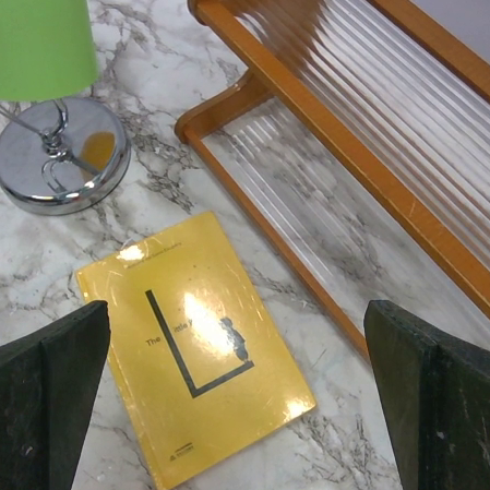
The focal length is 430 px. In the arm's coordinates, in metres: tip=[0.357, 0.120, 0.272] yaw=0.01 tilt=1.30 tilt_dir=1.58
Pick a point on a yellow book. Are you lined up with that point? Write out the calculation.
Yellow book: at (207, 375)
Going straight down, the gripper lands at: (246, 392)
Gap right in the image ≈ -0.034 m
Gap up in the image ≈ 0.014 m
Image right, in the arm's axes = (cos(yaw), sin(yaw)) = (cos(0.01), sin(0.01)) = (1.000, 0.010)
Image up, in the arm's axes = (-sin(yaw), cos(yaw)) = (-0.010, 1.000)
Move = gap right × image right + gap up × image up = -0.034 × (1.000, 0.010) + 0.014 × (-0.010, 1.000) = (-0.034, 0.014) m
New position = tip + move = (0.357, 0.120) + (-0.034, 0.014) = (0.323, 0.134) m
Distance to move = √((-0.034)² + 0.014²) = 0.037 m
Lined up (within 0.02 m)? 0.037 ≥ 0.02, so no
